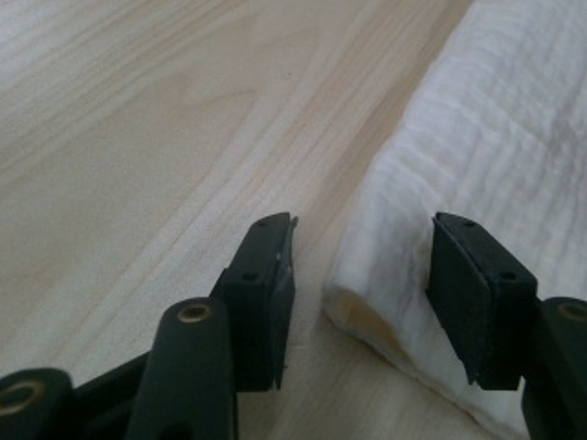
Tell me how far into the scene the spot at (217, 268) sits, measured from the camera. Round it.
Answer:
~11 centimeters.
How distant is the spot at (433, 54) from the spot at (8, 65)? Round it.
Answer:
~15 centimeters.
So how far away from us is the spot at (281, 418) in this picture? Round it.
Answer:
~10 centimeters.
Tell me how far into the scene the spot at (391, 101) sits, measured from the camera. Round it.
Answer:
~15 centimeters.
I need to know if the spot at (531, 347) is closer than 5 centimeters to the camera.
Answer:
No.
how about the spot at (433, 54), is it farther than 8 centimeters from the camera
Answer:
Yes.
